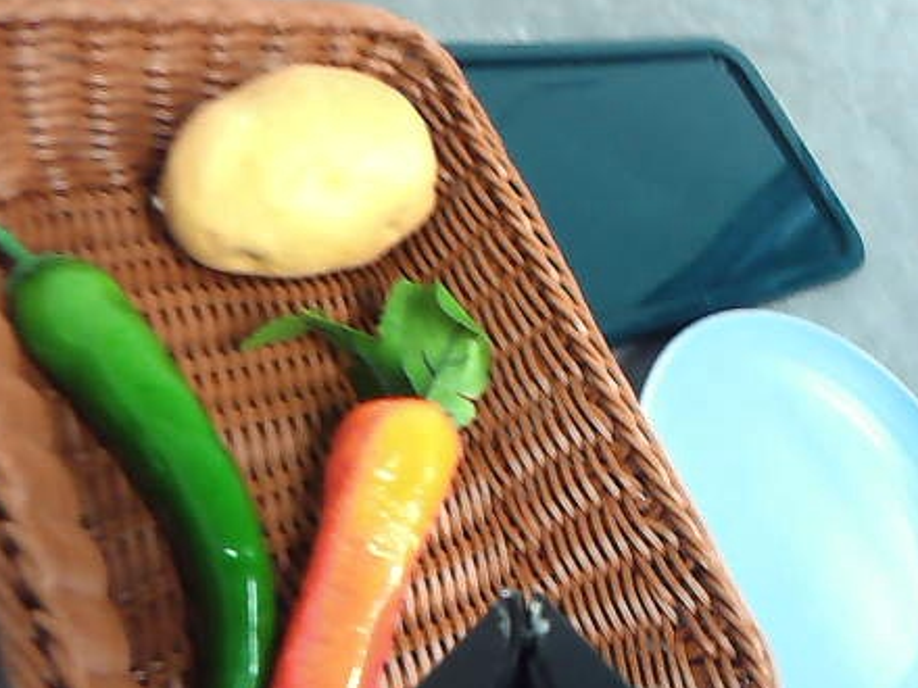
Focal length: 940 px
Is the carrot located at (364, 570) less than 0.08 metres from where the fingers end? (yes/no)
no
Distance from the jaw tips to the green pepper located at (163, 457) along the approach axis? Report lengths in m. Leave out the unit.
0.125
From the tips of the fingers, how far is it to the basket located at (612, 499)? Report lengths in m. Leave out the unit.
0.185
Relative to my fingertips, how far to the side is the green pepper located at (163, 457)? Report lengths in m. Leave out the unit. Positive means right.
-0.098
